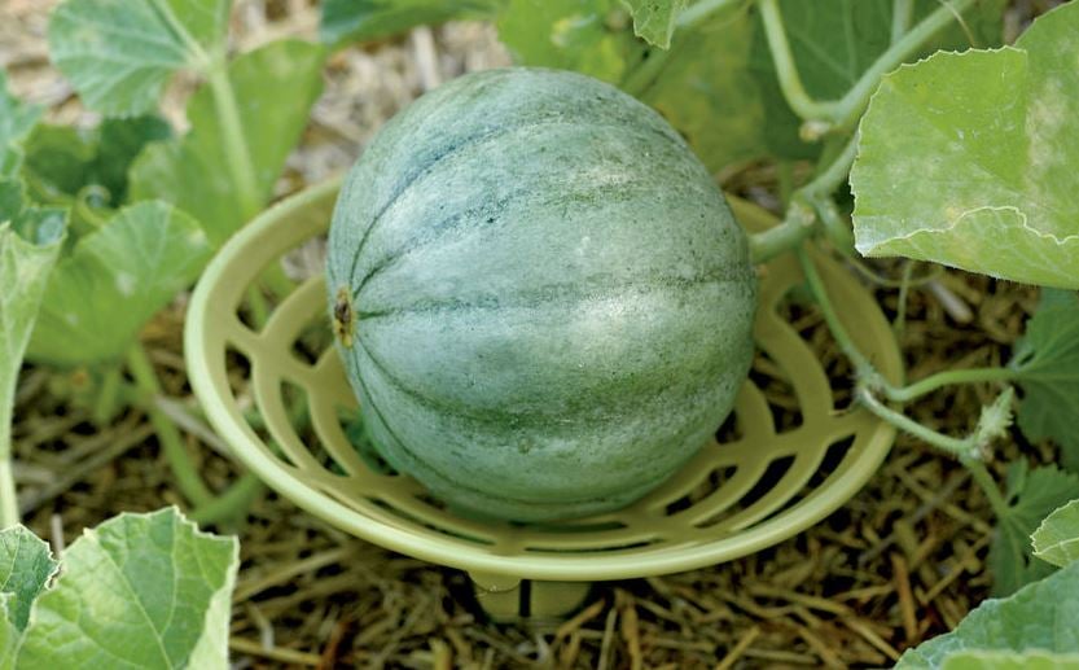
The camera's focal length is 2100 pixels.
Which is nearest the camera out of the point at <751, 62> and the green melon at <538, 297>? The green melon at <538, 297>.
what is distance of the green leaf at <266, 136> to the camera ~789 mm.
Let me know the depth of the plastic melon cradle at <512, 554>. ~654 mm.
Which is at less depth: the point at <639, 184> or the point at <938, 538>? The point at <639, 184>.
Give the depth of the plant stem at <167, 430> relative to the camera. ~779 mm.
